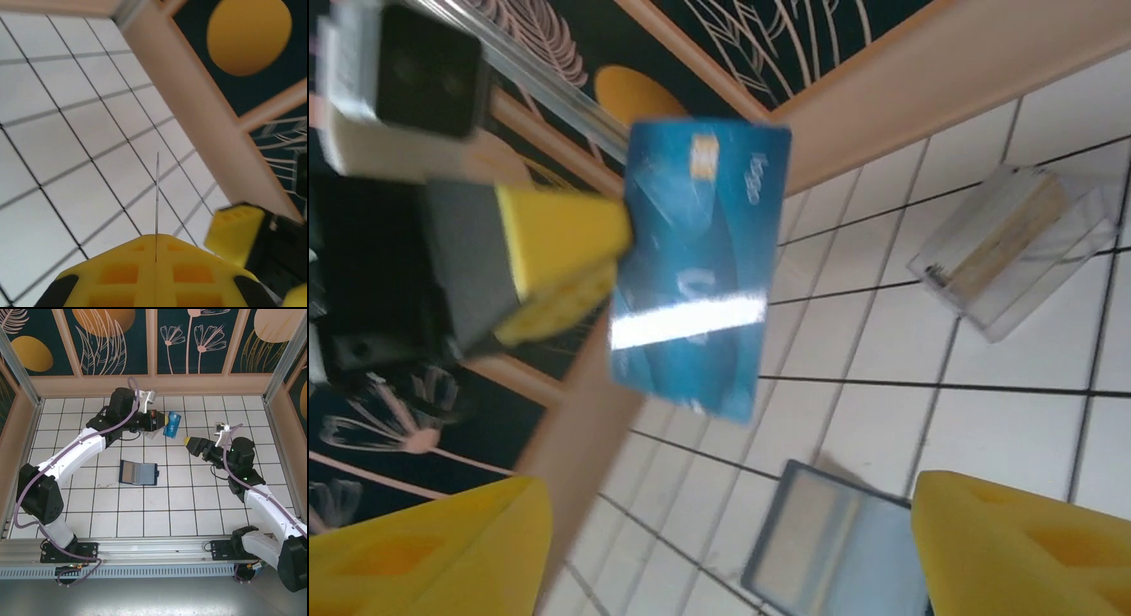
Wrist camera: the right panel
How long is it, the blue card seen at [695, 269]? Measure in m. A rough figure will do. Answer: 0.09 m
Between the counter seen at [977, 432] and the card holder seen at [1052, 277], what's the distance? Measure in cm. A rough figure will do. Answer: 12 cm
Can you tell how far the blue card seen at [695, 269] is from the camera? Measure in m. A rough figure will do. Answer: 0.15 m
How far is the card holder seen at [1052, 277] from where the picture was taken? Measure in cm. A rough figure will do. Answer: 35 cm
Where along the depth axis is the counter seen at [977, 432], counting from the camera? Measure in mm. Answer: 331 mm
